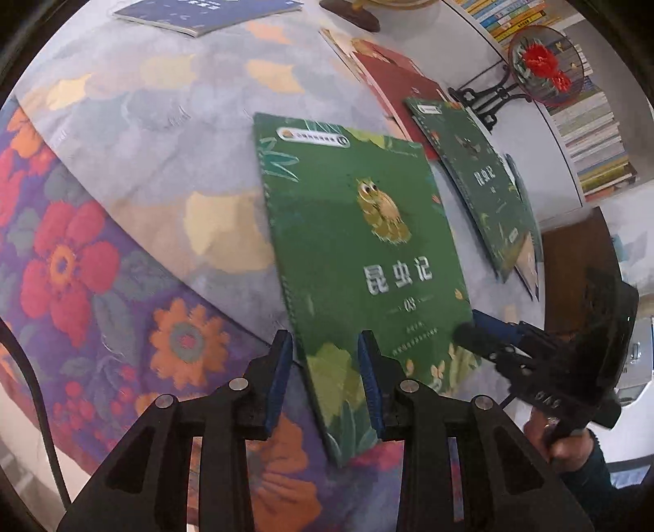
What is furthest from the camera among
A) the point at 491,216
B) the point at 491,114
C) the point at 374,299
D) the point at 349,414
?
the point at 491,114

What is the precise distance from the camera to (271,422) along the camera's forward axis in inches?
2.68

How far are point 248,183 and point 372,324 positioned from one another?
4.43 inches

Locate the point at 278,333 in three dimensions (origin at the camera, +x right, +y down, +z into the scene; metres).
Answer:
(-0.021, 0.027, 0.110)

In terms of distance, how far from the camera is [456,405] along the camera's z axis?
0.067 m

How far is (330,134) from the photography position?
0.174 m

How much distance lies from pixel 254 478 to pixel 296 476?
0.025 metres

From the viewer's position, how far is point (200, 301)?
0.367ft

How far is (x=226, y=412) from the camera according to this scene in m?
0.062

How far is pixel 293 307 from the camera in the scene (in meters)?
0.132

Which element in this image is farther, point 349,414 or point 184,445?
point 349,414

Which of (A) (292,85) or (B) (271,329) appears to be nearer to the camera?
(B) (271,329)

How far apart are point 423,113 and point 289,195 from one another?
0.219 m

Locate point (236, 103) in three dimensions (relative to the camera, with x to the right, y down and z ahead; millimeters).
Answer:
(-62, -120, 142)

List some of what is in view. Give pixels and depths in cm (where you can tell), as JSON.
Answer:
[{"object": "floral tablecloth", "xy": [123, 171], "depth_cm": 9.9}, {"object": "blue book", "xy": [209, 12]}]

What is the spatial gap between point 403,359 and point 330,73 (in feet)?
0.883

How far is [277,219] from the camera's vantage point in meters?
0.138

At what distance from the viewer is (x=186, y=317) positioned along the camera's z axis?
10.7 centimetres
